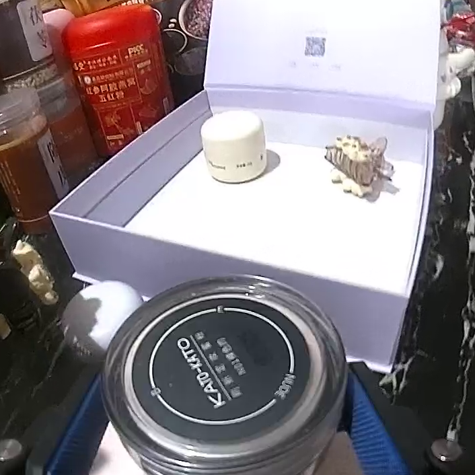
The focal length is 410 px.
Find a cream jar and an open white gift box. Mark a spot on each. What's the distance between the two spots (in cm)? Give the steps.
Cream jar: pixel (233, 149), depth ~ 32.7 cm
Open white gift box: pixel (229, 263), depth ~ 20.3 cm
Difference in the image plane ~ 9.1 cm
Depth difference = 32.7 - 20.3 = 12.4 cm
Total distance = sqrt(difference in the image plane**2 + depth difference**2) = sqrt(9.1**2 + 12.4**2) = 15.4 cm
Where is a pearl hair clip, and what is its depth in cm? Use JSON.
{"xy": [357, 165], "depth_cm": 29.4}
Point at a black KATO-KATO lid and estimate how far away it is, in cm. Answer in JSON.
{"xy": [226, 384], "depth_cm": 10.0}
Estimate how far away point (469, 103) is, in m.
0.445
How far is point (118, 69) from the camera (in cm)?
35.7
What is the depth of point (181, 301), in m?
0.123
